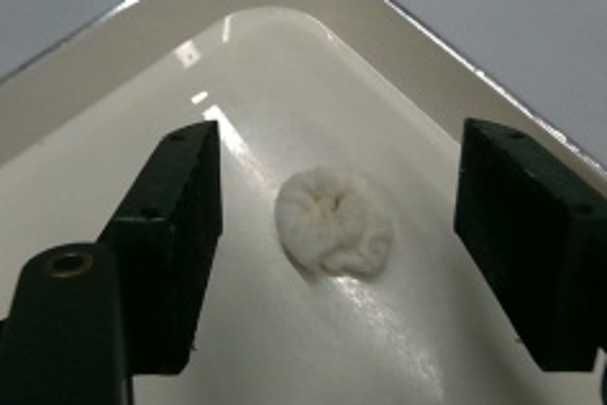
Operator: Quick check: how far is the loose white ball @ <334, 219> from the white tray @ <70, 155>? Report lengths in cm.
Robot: 7.1
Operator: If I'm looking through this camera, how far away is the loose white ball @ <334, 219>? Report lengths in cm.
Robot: 11.4
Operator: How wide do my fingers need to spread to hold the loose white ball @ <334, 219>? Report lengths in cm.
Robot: 2.4
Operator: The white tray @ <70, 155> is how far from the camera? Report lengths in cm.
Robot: 14.0
